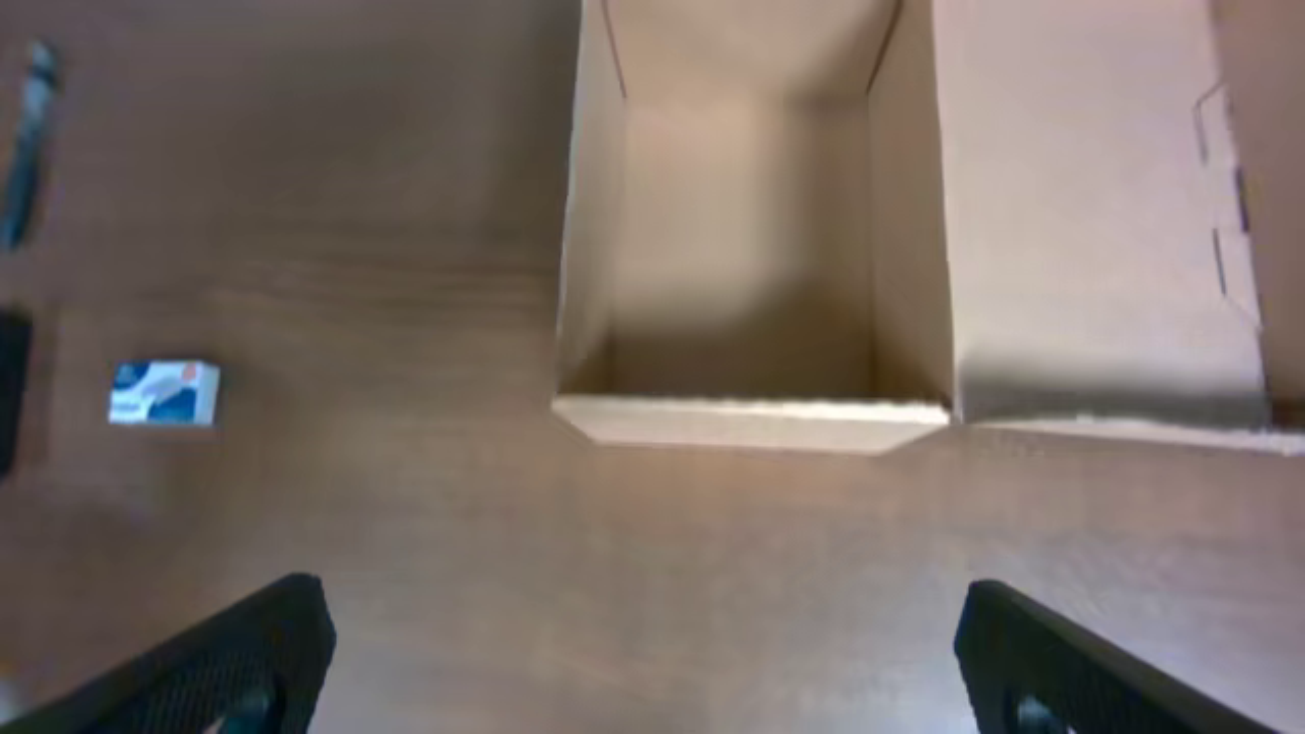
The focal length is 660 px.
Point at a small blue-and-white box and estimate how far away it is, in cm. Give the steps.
Pixel: (166, 390)
Edge pixels: (113, 393), (217, 393)
Size in pixels = 217 - 113 = 104 px
Real size ≈ 5.5 cm
Depth = focal length * real size / size in pixels = 660 * 5.5 / 104 = 34.9 cm
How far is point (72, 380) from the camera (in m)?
0.370
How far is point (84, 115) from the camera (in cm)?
41.3
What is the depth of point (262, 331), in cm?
36.2
